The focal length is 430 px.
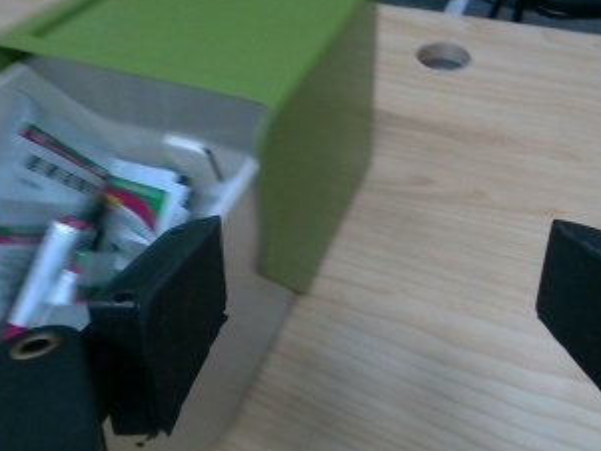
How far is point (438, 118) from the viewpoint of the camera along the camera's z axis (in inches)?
13.17

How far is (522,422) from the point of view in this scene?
193 mm

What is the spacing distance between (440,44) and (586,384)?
1.067 ft

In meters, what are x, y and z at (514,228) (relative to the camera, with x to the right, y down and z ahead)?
(0.134, 0.002, 0.261)

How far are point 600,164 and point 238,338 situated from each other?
0.27 m

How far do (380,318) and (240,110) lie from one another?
130mm

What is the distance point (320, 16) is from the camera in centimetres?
19.4

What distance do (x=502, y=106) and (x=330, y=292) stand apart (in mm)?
218

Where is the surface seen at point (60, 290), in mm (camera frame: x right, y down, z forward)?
(-94, 26, 178)

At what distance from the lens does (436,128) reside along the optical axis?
12.87 inches

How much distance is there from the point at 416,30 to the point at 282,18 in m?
0.28

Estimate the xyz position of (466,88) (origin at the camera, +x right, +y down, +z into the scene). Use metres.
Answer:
(0.140, -0.116, 0.355)

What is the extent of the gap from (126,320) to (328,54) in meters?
0.14

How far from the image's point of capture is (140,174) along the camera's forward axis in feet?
0.76

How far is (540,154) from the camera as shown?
29.9 centimetres

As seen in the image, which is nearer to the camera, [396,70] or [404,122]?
[404,122]

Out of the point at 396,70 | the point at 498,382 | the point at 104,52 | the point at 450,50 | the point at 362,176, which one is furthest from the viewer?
the point at 450,50

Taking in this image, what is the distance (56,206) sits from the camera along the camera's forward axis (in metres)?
0.22

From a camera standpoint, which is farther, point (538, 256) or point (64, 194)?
point (538, 256)

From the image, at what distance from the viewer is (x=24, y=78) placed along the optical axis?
20.3 cm

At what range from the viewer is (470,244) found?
0.844 feet

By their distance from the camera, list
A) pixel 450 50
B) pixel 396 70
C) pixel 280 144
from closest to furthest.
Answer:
pixel 280 144, pixel 396 70, pixel 450 50

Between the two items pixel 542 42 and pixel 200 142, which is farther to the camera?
pixel 542 42
